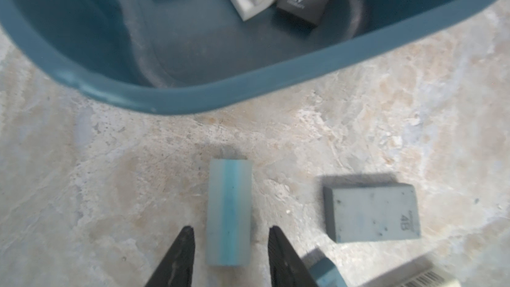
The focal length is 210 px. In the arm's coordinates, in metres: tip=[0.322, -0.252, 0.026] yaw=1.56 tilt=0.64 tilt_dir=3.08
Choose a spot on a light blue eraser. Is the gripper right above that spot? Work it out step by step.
Light blue eraser: at (229, 182)
Where the gripper would land: (232, 233)
Error right in the image ≈ -0.001 m
Error up in the image ≈ 0.022 m
Image right, in the arm's axes = (cos(yaw), sin(yaw)) = (cos(1.56), sin(1.56)) = (0.011, 1.000)
Image up, in the arm's axes = (-sin(yaw), cos(yaw)) = (-1.000, 0.011)
Move = error right × image right + error up × image up = -0.001 × (0.011, 1.000) + 0.022 × (-1.000, 0.011) = (-0.022, -0.001) m
New position = tip + move = (0.322, -0.252) + (-0.022, -0.001) = (0.300, -0.253) m
Distance to move = √((-0.022)² + (-0.001)²) = 0.022 m
Lined up (within 0.02 m)? 0.022 ≥ 0.02, so no
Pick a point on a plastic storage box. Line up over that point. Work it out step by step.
Plastic storage box: at (164, 52)
Where the gripper would land: (232, 233)
Error right in the image ≈ -0.038 m
Error up in the image ≈ 0.086 m
Image right, in the arm's axes = (cos(yaw), sin(yaw)) = (cos(1.56), sin(1.56)) = (0.011, 1.000)
Image up, in the arm's axes = (-sin(yaw), cos(yaw)) = (-1.000, 0.011)
Move = error right × image right + error up × image up = -0.038 × (0.011, 1.000) + 0.086 × (-1.000, 0.011) = (-0.086, -0.037) m
New position = tip + move = (0.322, -0.252) + (-0.086, -0.037) = (0.236, -0.289) m
Distance to move = √((-0.086)² + (-0.037)²) = 0.094 m
Already lined up (within 0.02 m)? 0.094 ≥ 0.02, so no
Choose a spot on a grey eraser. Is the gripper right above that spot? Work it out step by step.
Grey eraser: at (368, 213)
Where the gripper would land: (232, 233)
Error right in the image ≈ 0.068 m
Error up in the image ≈ 0.007 m
Image right, in the arm's axes = (cos(yaw), sin(yaw)) = (cos(1.56), sin(1.56)) = (0.011, 1.000)
Image up, in the arm's axes = (-sin(yaw), cos(yaw)) = (-1.000, 0.011)
Move = error right × image right + error up × image up = 0.068 × (0.011, 1.000) + 0.007 × (-1.000, 0.011) = (-0.006, 0.068) m
New position = tip + move = (0.322, -0.252) + (-0.006, 0.068) = (0.316, -0.184) m
Distance to move = √((-0.006)² + 0.068²) = 0.068 m
Lined up (within 0.02 m)? 0.068 ≥ 0.02, so no
